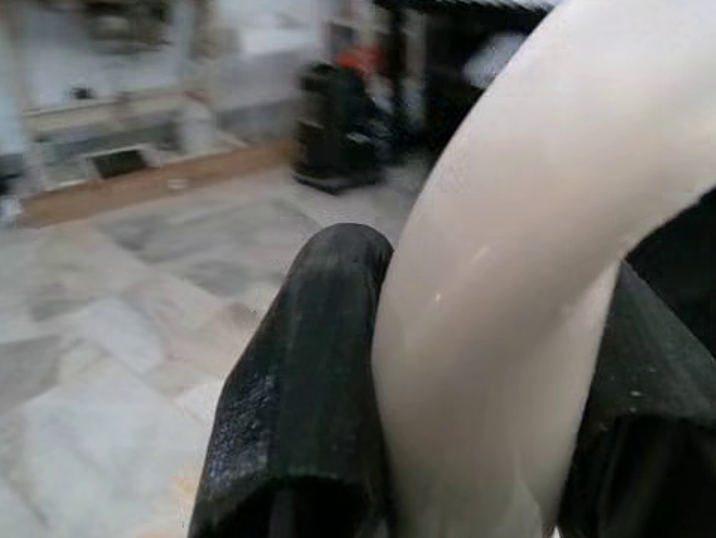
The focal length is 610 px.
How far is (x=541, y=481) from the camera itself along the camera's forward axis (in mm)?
62

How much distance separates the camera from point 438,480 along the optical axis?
0.062 metres

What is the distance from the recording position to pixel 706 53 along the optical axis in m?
0.060

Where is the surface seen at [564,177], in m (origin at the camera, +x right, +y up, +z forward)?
(0.023, 0.010, 0.066)

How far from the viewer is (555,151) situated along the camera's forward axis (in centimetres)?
6.6

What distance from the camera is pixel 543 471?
0.200 feet

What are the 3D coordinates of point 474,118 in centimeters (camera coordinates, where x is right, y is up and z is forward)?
(1.5, 1.9, 7.5)

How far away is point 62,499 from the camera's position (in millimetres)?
1006

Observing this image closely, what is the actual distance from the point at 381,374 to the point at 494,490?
0.054 feet

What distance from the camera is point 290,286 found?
0.242ft

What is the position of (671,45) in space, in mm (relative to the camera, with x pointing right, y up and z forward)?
(33, 23, 61)

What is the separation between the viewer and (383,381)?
62 mm

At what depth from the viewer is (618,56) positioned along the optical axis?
0.064 metres
